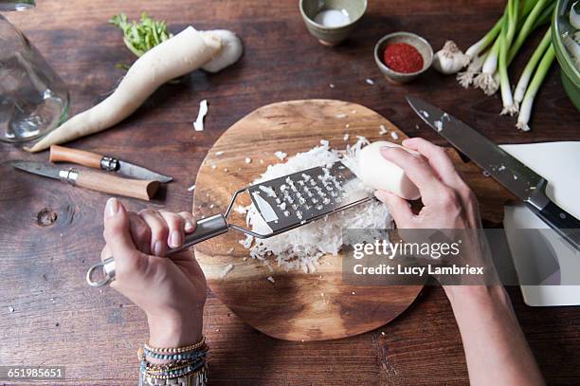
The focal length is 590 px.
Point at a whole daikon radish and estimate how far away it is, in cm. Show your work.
Pixel: (144, 82)
Edge pixels: (28, 150), (233, 34)
Size in the image = √((233 - 28)² + (150 - 34)²) = 236 px
Physical size ≈ 26.0 cm
Distance = focal length · physical size / size in the image = 590 · 26.0 / 236 = 65.0 cm
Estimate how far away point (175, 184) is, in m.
0.626
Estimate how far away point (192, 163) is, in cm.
63.8
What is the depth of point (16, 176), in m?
0.634
